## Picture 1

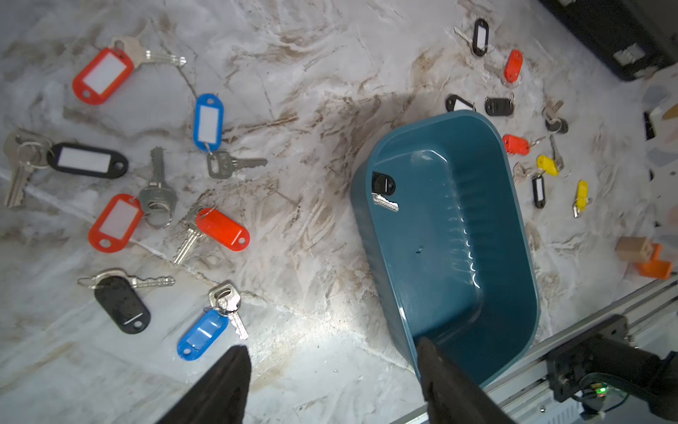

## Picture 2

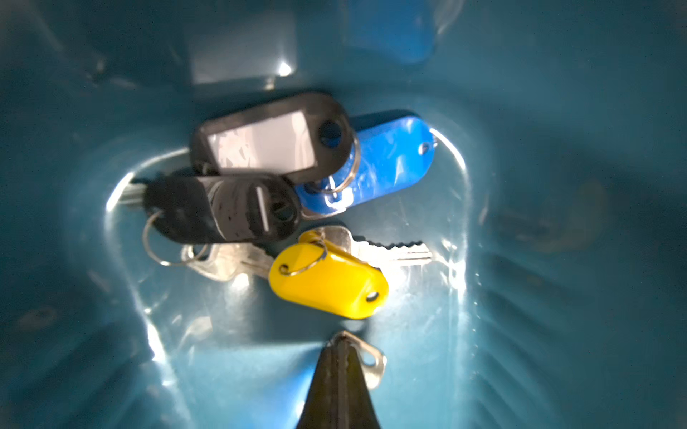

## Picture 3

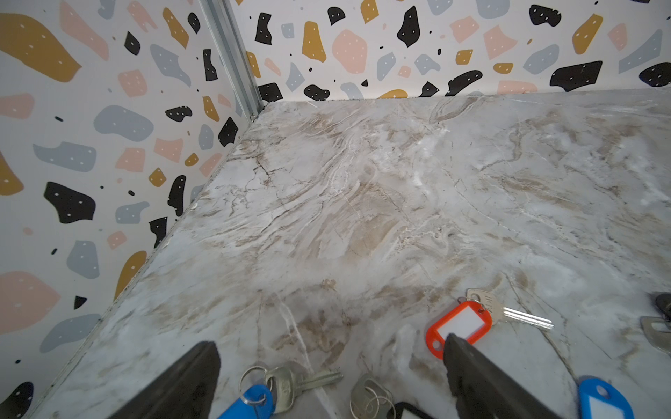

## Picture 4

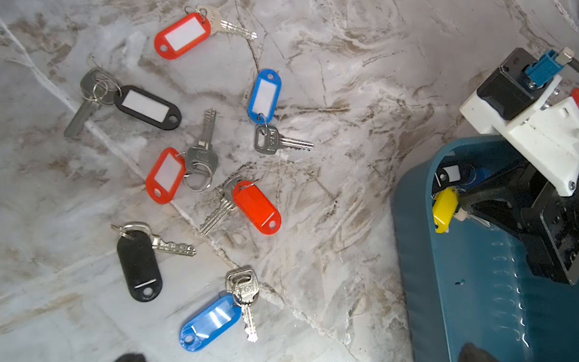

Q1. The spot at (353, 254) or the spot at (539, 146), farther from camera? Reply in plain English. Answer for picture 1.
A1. Ranking the spot at (353, 254) and the spot at (539, 146) by depth, the farther comes out as the spot at (539, 146).

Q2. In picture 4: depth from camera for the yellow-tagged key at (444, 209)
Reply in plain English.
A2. From where the picture was taken, the yellow-tagged key at (444, 209) is about 29.7 cm away.

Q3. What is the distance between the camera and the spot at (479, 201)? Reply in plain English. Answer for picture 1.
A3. In camera coordinates, the spot at (479, 201) has a depth of 27.6 cm.

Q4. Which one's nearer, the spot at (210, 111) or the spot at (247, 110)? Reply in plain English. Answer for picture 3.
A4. For the spot at (210, 111) versus the spot at (247, 110), closer to the camera is the spot at (210, 111).

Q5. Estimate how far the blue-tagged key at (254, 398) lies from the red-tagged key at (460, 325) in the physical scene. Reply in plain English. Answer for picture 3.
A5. Straight-line distance, the red-tagged key at (460, 325) to the blue-tagged key at (254, 398): 14.3 cm.

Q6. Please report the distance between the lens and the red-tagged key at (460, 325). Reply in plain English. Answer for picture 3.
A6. The distance from the camera to the red-tagged key at (460, 325) is 16.3 cm.

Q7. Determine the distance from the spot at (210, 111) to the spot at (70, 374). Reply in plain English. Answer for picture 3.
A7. The estimated distance from the spot at (70, 374) to the spot at (210, 111) is 34.8 cm.

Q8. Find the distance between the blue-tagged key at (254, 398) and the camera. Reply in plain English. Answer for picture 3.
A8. The estimated depth of the blue-tagged key at (254, 398) from the camera is 14.9 cm.

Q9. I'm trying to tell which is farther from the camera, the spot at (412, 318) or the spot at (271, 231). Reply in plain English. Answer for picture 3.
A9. In terms of distance to the camera, between the spot at (412, 318) and the spot at (271, 231) the larger belongs to the spot at (271, 231).

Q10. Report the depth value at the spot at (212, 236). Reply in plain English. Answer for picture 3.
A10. The camera sees the spot at (212, 236) at a depth of 25.1 cm.

